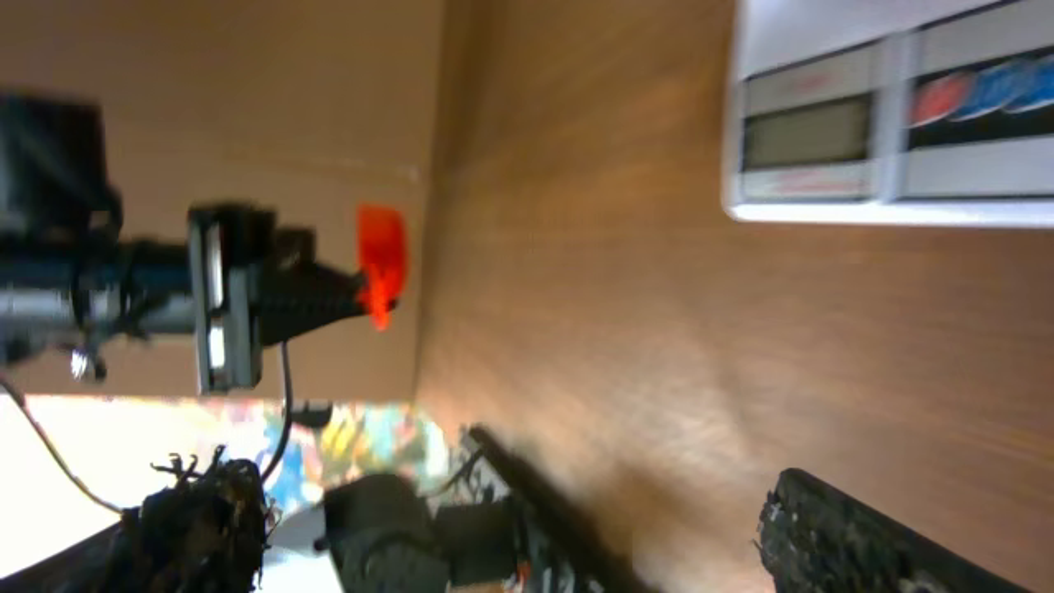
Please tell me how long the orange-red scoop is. Approximately 73 millimeters
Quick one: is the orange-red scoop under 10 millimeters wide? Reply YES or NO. NO
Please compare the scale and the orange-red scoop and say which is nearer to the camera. The scale
